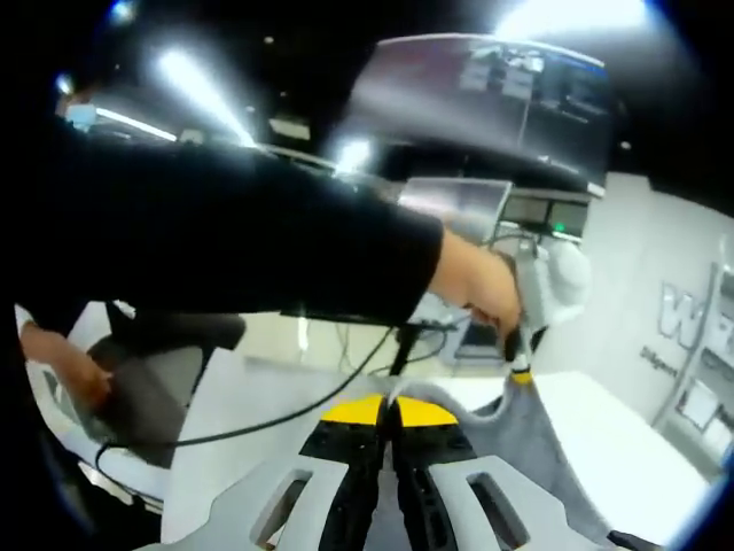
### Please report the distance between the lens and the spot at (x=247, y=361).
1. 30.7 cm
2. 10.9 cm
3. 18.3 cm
1

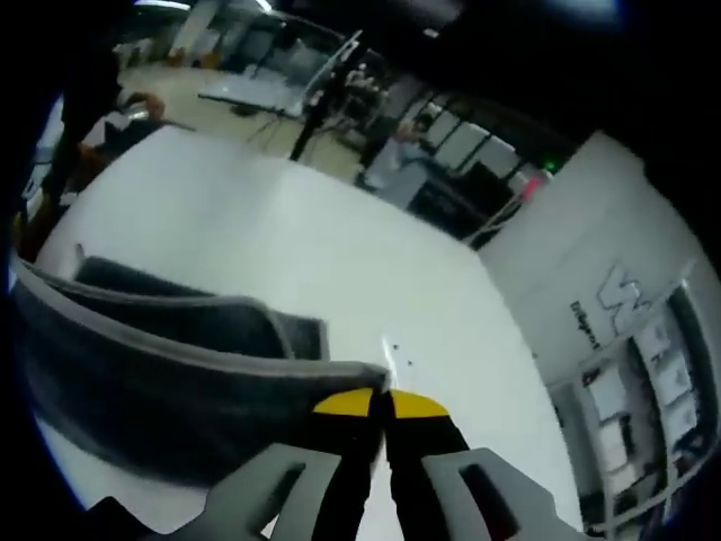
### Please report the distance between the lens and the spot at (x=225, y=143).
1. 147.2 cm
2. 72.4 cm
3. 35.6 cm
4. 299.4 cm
3

